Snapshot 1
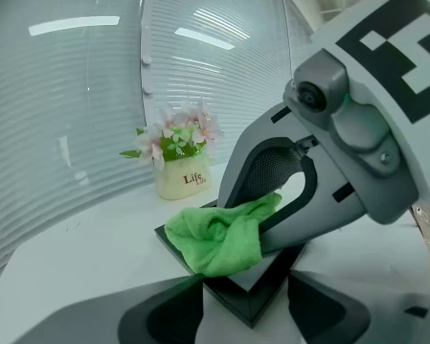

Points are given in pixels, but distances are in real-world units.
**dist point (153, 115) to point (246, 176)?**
Straight line: 42.2 centimeters.

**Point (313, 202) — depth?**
The camera is 8.4 centimeters from point (313, 202).

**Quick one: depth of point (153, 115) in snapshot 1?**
Around 43.7 centimeters.

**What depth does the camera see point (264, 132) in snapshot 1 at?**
It's about 11.7 centimeters away.

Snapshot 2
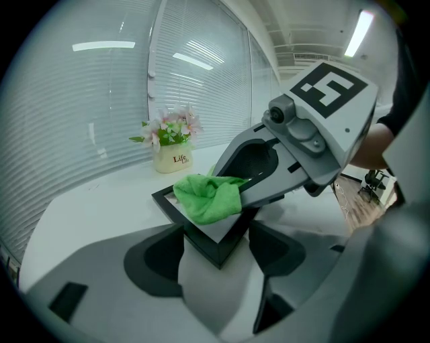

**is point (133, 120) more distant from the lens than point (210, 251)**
yes

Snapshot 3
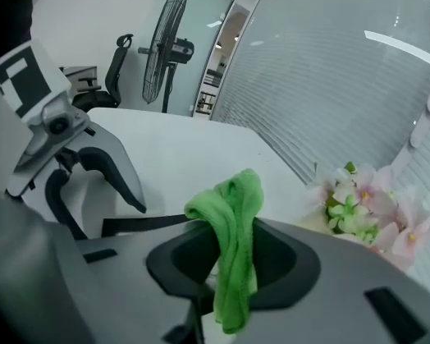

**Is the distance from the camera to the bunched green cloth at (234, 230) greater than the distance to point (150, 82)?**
no

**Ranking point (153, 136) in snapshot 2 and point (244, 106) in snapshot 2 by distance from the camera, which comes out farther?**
Point (244, 106) in snapshot 2 lies farther out.

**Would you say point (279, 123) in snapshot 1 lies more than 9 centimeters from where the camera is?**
yes

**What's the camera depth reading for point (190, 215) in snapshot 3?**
About 10.9 centimeters from the camera.

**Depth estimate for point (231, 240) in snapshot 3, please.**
Depth: 9.8 centimeters.

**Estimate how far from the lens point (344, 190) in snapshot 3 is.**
Depth: 8.0 centimeters.

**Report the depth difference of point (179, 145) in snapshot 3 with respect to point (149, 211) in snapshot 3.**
Roughly 11.8 centimeters.

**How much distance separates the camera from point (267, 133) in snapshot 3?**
Estimated at 49.4 centimeters.

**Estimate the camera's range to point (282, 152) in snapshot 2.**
Depth: 10.5 centimeters.

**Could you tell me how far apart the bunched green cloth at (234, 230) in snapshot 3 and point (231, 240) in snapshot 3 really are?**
approx 1.0 centimeters

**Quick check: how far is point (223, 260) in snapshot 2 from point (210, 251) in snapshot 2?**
~1.5 centimeters

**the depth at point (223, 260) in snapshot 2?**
The camera is 7.2 centimeters from point (223, 260) in snapshot 2.

